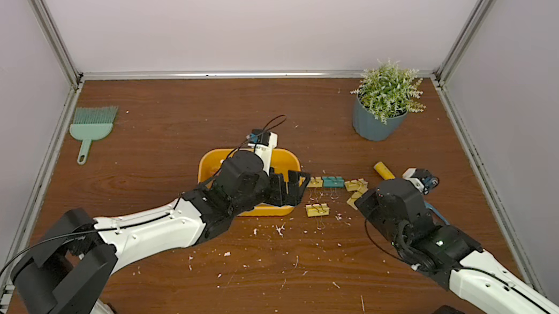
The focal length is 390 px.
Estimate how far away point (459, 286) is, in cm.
53.8
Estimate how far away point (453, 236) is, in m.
0.585
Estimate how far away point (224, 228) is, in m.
0.658
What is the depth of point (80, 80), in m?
1.268
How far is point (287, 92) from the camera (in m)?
1.195
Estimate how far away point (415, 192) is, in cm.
60.9
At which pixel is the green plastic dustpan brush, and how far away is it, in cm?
(90, 124), 112.2 cm
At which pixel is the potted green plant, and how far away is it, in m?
(388, 90), 0.961 m
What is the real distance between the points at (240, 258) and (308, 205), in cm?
20.9
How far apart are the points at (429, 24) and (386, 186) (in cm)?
68.0
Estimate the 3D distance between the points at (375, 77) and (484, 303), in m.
0.583
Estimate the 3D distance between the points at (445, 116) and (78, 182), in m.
1.048
